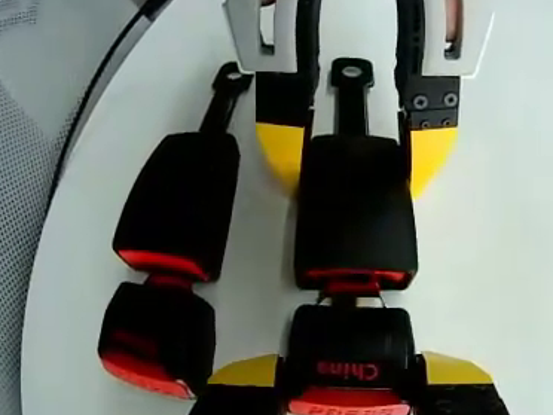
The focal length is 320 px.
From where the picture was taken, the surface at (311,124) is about 125 mm away.
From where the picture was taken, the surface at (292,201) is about 159 mm away.
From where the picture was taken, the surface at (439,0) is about 76 mm away.
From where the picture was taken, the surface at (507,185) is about 147 mm away.
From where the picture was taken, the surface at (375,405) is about 89 mm away.
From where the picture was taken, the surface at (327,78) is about 194 mm away.
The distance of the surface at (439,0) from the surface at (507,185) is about 123 mm.
